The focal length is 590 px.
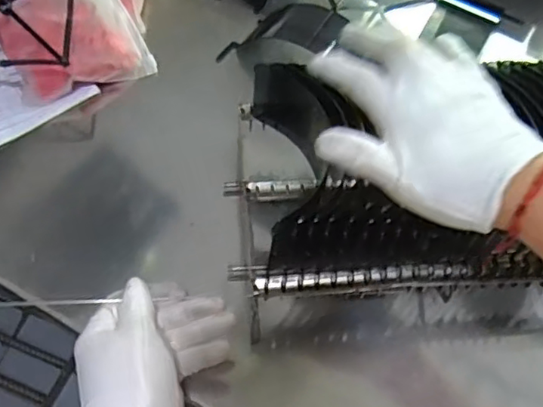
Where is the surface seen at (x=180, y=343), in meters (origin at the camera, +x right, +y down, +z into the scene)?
(-0.064, 0.098, 0.415)

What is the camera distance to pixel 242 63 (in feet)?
2.117

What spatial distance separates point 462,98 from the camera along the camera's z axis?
37.0 cm

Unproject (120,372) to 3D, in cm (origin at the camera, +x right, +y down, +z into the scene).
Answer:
(-9.1, 10.2, 35.7)

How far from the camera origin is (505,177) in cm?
33.2

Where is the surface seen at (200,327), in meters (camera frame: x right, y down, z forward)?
(-0.050, 0.087, 0.414)

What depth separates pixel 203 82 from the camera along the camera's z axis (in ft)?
2.224

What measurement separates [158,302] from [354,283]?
5.61 inches

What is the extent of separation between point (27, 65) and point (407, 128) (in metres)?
0.390

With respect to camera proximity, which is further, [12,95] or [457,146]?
[12,95]

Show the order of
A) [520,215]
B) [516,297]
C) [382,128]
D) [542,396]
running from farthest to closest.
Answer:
1. [542,396]
2. [516,297]
3. [382,128]
4. [520,215]

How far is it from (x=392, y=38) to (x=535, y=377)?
81.6 centimetres

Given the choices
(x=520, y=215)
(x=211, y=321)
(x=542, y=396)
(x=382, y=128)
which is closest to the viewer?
(x=520, y=215)

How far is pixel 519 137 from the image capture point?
355mm

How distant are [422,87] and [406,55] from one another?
31 mm

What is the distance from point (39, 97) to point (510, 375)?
886mm

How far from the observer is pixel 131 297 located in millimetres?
408

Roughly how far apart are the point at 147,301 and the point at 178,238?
25.53 inches

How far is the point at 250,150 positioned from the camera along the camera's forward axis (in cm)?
60.1

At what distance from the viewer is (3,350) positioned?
127.0cm

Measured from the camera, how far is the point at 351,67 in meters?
0.391

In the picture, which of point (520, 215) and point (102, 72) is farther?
point (102, 72)

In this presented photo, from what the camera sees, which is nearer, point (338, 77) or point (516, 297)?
point (338, 77)
